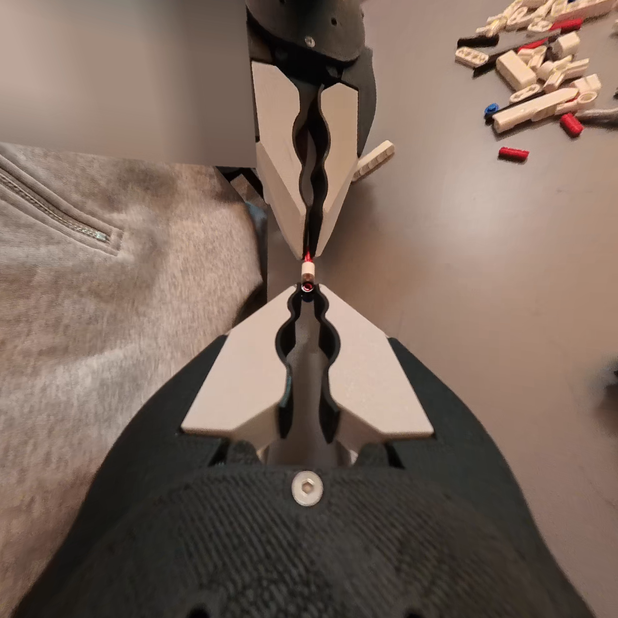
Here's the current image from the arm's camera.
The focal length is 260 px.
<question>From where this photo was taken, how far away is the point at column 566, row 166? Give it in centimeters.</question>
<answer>14.4 cm</answer>
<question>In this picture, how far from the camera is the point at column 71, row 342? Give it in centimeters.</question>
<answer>14.0 cm</answer>
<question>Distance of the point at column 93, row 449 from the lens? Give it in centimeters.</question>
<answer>13.0 cm</answer>
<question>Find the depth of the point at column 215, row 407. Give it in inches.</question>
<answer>2.7 in</answer>
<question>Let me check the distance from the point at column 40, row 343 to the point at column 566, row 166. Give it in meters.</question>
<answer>0.295 m</answer>
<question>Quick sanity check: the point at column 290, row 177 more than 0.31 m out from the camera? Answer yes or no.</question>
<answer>No</answer>
